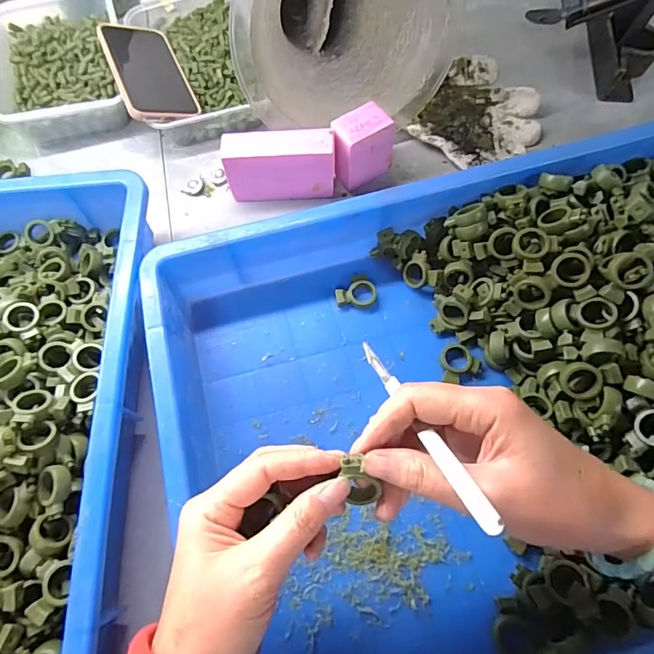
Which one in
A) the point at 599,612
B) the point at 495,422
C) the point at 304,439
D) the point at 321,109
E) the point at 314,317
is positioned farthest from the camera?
the point at 321,109

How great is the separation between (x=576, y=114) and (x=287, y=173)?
13.84 inches

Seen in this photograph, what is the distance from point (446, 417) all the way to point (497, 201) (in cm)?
24.1

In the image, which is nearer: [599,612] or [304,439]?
[599,612]

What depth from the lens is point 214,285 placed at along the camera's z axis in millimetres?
428

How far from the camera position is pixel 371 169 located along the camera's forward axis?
474mm

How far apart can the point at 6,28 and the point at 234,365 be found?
53.0cm

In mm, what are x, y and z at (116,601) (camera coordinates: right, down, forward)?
(-159, 206, 342)

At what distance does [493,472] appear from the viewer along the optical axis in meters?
0.227

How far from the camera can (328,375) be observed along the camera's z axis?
0.403m

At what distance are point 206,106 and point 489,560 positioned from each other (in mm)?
532

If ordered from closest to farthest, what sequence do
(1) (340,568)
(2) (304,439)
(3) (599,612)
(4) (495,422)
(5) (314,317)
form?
1. (4) (495,422)
2. (3) (599,612)
3. (1) (340,568)
4. (2) (304,439)
5. (5) (314,317)

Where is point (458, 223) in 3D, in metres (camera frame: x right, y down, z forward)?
(0.114, -0.091, 0.397)

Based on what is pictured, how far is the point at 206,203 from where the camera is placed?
486 millimetres

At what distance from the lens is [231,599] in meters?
0.219

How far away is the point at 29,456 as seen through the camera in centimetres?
30.6

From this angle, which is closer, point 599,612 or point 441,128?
point 599,612

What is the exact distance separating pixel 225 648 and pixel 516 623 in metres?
0.214

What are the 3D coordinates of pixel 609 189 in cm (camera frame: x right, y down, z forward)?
(23.7, -11.6, 39.1)

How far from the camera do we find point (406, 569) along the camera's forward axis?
34.6 centimetres

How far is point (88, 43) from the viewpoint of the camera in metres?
0.515

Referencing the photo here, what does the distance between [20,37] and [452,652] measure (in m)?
0.773

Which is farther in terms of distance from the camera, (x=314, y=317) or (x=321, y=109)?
(x=321, y=109)
